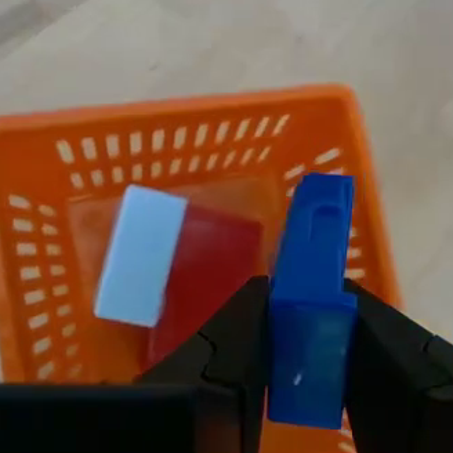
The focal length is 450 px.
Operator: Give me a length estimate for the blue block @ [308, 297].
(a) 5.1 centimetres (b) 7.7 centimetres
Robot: (a) 5.1 centimetres
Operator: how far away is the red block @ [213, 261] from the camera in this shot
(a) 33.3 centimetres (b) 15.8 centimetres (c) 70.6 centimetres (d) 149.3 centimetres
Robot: (b) 15.8 centimetres
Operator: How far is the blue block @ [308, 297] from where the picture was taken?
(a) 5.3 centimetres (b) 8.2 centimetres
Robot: (b) 8.2 centimetres
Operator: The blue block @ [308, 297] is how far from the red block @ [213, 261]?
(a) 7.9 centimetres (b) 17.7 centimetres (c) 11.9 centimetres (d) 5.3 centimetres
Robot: (a) 7.9 centimetres
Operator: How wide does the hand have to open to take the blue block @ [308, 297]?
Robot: 1.6 centimetres
